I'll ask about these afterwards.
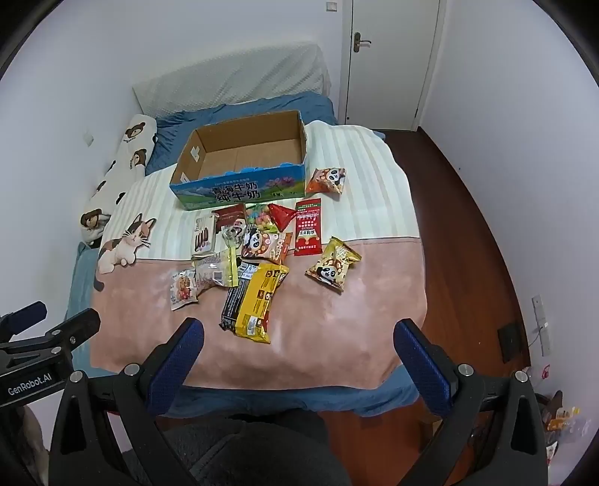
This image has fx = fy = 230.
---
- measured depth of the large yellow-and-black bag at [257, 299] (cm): 43.0
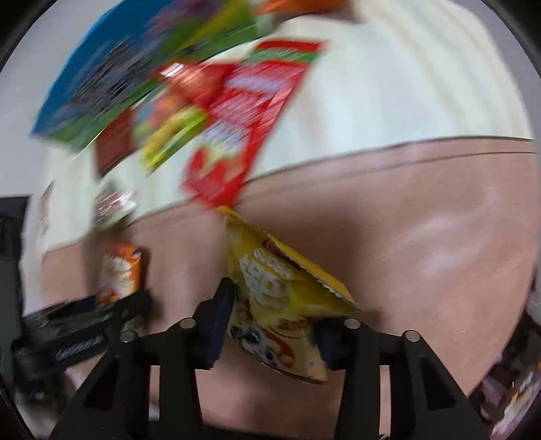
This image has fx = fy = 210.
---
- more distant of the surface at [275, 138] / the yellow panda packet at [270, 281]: surface at [275, 138]
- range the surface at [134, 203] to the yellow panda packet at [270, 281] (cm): 17.1
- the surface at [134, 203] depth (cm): 17.7
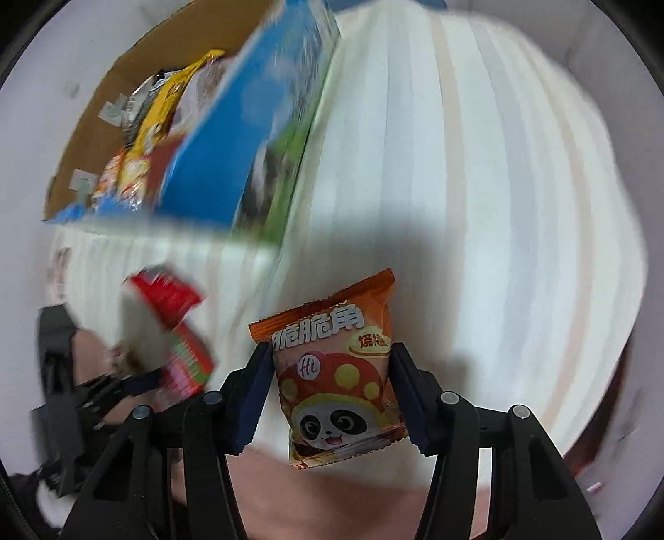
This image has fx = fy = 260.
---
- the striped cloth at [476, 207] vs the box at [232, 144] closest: box
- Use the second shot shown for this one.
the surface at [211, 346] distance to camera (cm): 6.7
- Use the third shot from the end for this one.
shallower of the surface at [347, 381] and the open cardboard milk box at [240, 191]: surface at [347, 381]
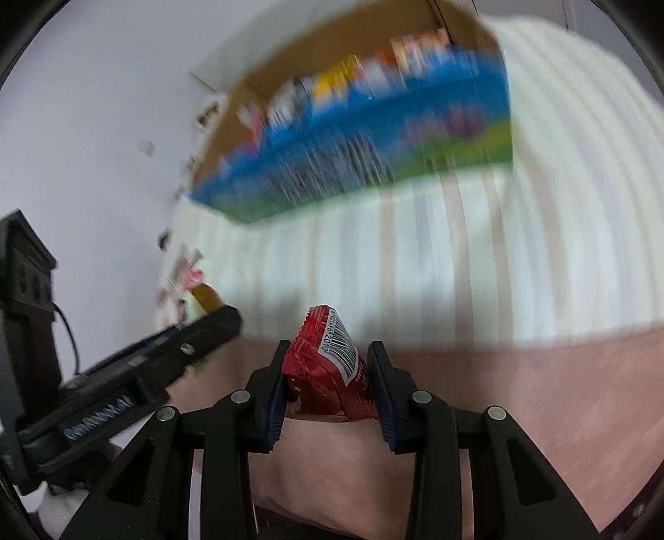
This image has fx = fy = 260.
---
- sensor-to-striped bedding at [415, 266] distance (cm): 22.5
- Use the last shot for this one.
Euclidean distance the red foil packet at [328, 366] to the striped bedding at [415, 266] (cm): 15.9
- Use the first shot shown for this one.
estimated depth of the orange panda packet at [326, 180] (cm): 49.4
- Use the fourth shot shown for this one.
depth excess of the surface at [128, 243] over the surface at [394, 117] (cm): 70.8
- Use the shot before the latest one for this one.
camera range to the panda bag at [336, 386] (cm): 9.5
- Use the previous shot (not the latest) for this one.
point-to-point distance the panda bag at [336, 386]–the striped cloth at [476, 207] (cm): 13.6
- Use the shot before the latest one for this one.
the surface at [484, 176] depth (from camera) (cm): 14.0
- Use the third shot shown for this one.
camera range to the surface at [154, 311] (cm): 20.1
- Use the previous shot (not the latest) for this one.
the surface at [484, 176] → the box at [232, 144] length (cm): 15.7
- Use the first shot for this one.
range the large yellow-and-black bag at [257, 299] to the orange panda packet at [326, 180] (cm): 29.3
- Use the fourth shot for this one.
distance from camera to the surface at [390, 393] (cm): 8.3
